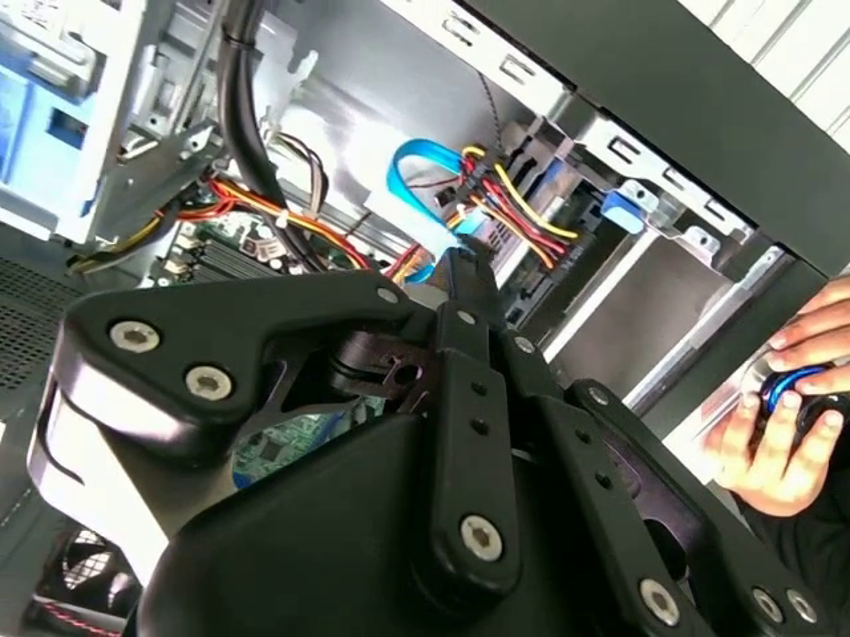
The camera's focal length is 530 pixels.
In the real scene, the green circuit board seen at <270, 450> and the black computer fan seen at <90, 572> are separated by 6 inches, point to point.
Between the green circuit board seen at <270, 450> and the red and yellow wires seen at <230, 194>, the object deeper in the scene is the green circuit board.
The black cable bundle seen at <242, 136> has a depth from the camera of 9 inches.
